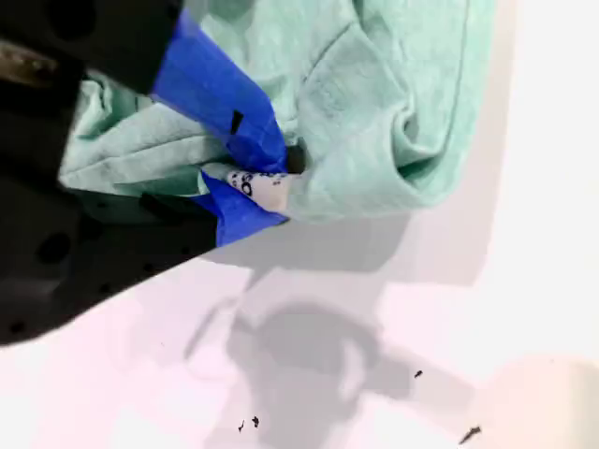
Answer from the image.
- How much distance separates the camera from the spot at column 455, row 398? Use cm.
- approx. 10.5 cm
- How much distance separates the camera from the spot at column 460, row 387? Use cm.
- approx. 10.4 cm
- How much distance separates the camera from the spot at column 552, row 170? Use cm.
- approx. 9.8 cm
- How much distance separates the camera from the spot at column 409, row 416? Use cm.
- approx. 11.0 cm
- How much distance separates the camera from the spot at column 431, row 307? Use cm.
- approx. 11.1 cm
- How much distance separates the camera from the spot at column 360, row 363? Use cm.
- approx. 12.1 cm
